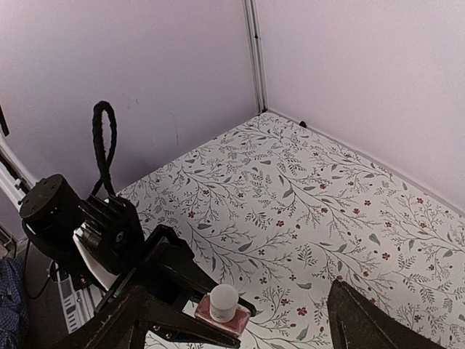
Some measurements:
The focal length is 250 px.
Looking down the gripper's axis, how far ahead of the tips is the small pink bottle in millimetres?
18 mm
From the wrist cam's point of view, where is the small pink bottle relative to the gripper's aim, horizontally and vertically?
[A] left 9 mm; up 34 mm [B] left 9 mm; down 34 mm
[B]
